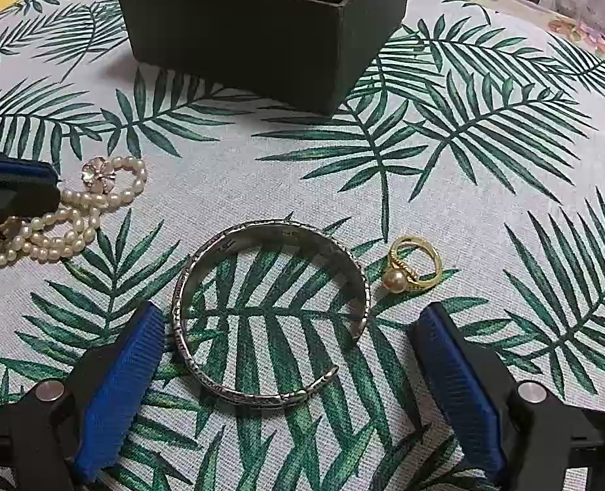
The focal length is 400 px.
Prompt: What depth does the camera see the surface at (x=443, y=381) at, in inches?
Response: About 3.8 in.

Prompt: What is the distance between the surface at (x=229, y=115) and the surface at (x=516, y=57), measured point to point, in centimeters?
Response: Best guess: 19.5 cm.

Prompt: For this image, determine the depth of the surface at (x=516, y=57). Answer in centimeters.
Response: The depth is 22.2 cm.

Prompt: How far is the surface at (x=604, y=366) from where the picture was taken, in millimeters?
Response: 114 mm from the camera.

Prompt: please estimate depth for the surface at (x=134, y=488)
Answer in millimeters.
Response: Somewhere near 94 mm.

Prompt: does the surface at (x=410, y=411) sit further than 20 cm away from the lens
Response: no

